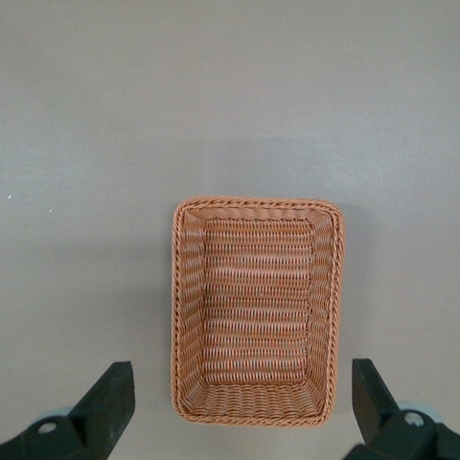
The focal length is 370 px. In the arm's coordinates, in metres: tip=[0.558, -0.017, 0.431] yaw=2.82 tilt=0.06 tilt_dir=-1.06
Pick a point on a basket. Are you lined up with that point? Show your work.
Basket: at (258, 261)
Spot straight below the gripper: (271, 249)
Error right in the image ≈ -0.021 m
Error up in the image ≈ -0.017 m
Image right, in the arm's axes = (cos(yaw), sin(yaw)) = (cos(2.82), sin(2.82)) = (-0.949, 0.316)
Image up, in the arm's axes = (-sin(yaw), cos(yaw)) = (-0.316, -0.949)
Move = error right × image right + error up × image up = -0.021 × (-0.949, 0.316) + (-0.017) × (-0.316, -0.949) = (0.025, 0.009) m
Goal = tip + move = (0.558, -0.017) + (0.025, 0.009) = (0.583, -0.008) m
Length of the move = √(0.025² + 0.009²) = 0.027 m
Lined up (within 0.02 m)? 0.027 ≥ 0.02, so no
